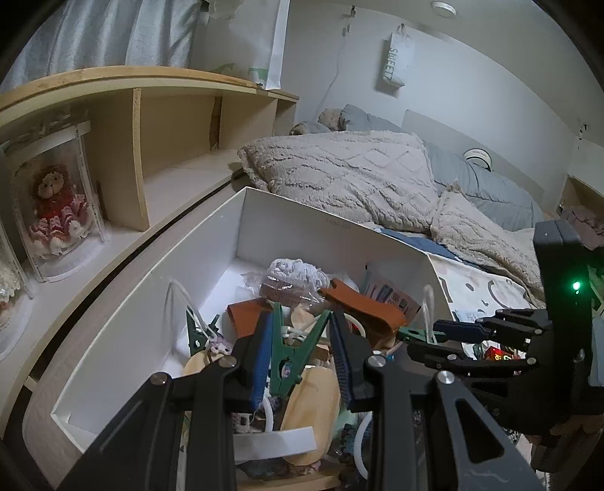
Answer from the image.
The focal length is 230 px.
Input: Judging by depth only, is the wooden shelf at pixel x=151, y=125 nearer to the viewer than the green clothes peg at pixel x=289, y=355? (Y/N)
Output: N
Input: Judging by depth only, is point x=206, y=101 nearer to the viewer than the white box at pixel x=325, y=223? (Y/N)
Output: N
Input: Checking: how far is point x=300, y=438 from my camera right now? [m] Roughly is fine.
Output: 0.12 m
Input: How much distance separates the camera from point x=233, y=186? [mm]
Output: 613 mm
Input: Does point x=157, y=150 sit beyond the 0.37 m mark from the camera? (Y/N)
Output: Y
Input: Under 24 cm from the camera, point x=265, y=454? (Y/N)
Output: Y
